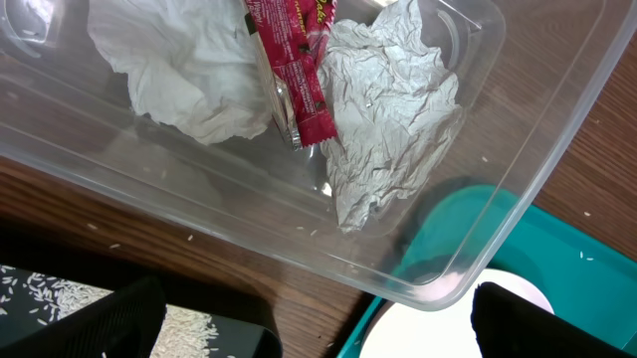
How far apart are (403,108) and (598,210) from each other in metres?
0.223

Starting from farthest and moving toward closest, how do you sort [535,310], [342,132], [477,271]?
[342,132] > [477,271] > [535,310]

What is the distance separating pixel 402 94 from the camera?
21.7 centimetres

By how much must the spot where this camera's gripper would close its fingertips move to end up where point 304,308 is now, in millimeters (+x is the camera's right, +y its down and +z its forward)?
(-12, 76, 180)

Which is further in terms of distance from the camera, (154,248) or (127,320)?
(154,248)

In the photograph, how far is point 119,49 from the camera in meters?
0.174

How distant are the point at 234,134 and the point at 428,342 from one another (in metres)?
0.252

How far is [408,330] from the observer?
28.7 centimetres

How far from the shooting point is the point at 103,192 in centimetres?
12.3

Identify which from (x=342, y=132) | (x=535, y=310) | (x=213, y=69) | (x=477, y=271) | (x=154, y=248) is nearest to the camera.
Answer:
(x=535, y=310)

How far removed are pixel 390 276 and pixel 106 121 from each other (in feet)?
0.678

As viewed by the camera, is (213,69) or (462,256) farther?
(213,69)

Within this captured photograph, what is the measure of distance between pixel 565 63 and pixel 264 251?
17.2cm

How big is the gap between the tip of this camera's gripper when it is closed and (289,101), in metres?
0.109

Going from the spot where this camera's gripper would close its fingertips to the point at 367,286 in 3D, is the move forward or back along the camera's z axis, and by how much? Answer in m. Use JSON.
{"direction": "forward", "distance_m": 0.059}

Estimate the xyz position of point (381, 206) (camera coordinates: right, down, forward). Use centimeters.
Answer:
(4.4, 1.9, 23.1)

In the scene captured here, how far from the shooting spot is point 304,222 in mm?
254

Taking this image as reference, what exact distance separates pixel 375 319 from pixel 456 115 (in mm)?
181

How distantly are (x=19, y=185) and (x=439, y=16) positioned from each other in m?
0.309

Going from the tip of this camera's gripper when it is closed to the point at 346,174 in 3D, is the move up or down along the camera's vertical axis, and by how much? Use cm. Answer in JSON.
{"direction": "up", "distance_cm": 3.7}

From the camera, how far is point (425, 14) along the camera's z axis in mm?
217

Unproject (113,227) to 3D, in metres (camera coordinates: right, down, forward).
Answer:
(-0.151, 0.035, 0.235)

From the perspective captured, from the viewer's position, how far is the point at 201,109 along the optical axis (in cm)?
19.8

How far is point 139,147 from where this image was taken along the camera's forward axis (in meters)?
0.222

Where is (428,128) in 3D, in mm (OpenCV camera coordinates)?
(75, -35, 223)

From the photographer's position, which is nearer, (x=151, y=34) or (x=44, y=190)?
(x=151, y=34)

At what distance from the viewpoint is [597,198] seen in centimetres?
28.8
